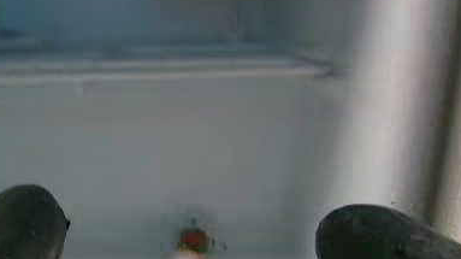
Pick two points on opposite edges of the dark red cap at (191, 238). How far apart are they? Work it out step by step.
Actual size ≈ 2.7 cm
Endpoints: (180, 235), (208, 244)
Apparent size = √((208 − 180)² + (244 − 235)²) = 29 px
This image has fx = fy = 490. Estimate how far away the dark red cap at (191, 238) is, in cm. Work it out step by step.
Depth = focal length × actual size ÷ apparent size = 490 × 2.7 ÷ 29 = 45.6 cm
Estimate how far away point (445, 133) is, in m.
0.207
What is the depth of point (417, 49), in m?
0.222
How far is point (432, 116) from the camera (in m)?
0.215
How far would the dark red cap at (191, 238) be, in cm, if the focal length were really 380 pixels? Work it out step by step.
Depth = focal length × actual size ÷ apparent size = 380 × 2.7 ÷ 29 = 35.4 cm
